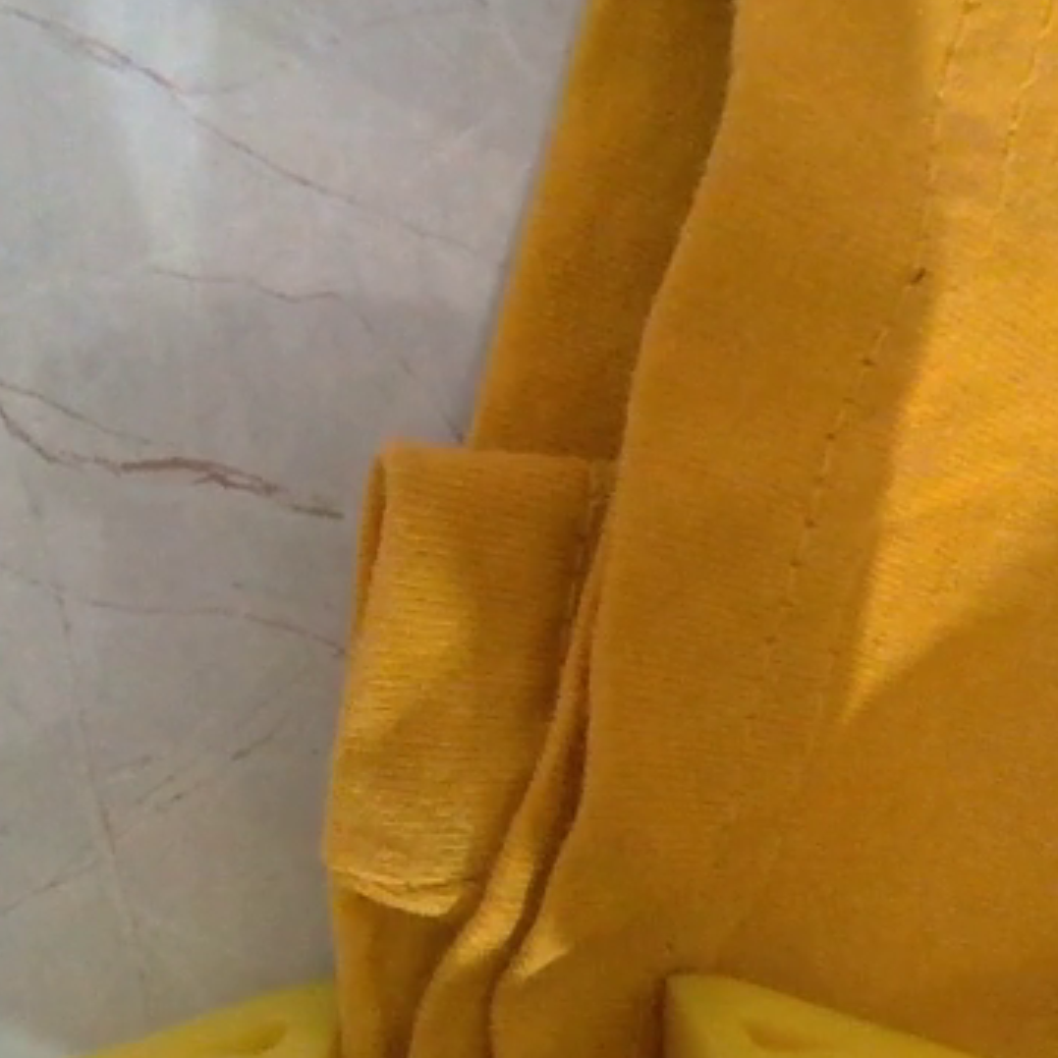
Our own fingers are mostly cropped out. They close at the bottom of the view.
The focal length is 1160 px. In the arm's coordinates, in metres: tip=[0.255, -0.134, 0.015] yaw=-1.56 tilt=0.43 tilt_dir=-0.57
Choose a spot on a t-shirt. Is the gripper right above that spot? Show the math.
T-shirt: pixel (994, 478)
Where the gripper would land: (514, 1037)
Error right in the image ≈ 0.033 m
Error up in the image ≈ 0.045 m
Image right, in the arm's axes = (cos(yaw), sin(yaw)) = (cos(-1.56), sin(-1.56)) = (0.011, -1.000)
Image up, in the arm's axes = (-sin(yaw), cos(yaw)) = (1.000, 0.011)
Move = error right * image right + error up * image up = 0.033 * (0.011, -1.000) + 0.045 * (1.000, 0.011) = (0.045, -0.033) m
Target = tip + move = (0.255, -0.134) + (0.045, -0.033) = (0.300, -0.167) m
Distance to move = sqrt(0.045^2 + (-0.033)^2) = 0.056 m
Lined up (within 0.02 m)? 0.056 >= 0.02, so no
